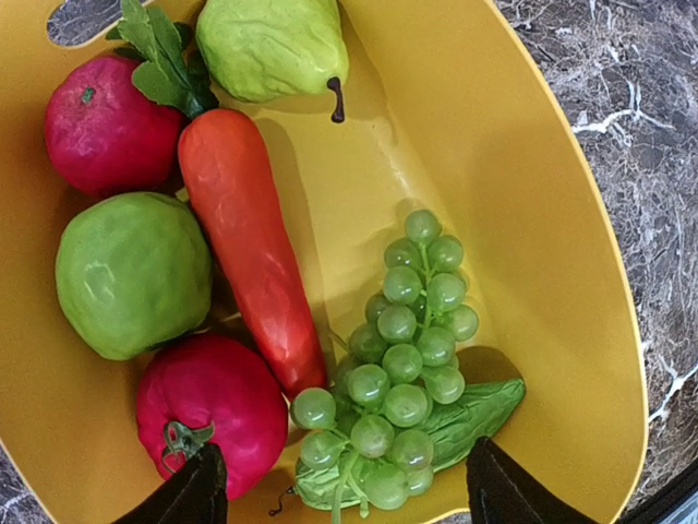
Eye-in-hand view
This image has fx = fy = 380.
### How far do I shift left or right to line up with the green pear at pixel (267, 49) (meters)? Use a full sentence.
To line the gripper up with the green pear at pixel (267, 49), it needs to move 0.032 m left.

